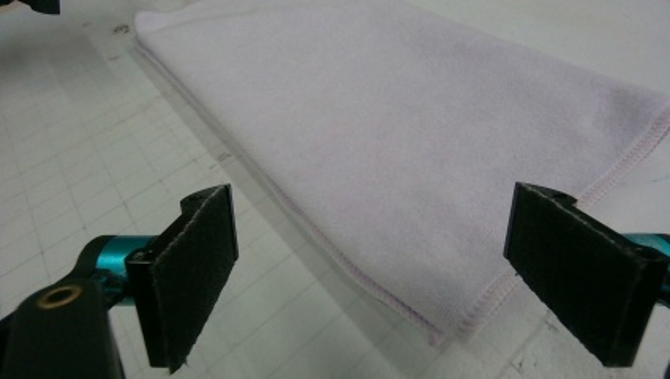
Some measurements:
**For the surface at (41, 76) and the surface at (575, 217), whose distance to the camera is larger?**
The surface at (41, 76)

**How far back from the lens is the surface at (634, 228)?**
6.3in

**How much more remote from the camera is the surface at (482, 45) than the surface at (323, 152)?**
1.8in

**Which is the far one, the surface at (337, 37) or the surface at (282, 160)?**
The surface at (337, 37)

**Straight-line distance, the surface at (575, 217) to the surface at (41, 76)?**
15.9in

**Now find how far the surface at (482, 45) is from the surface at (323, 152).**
6.0in

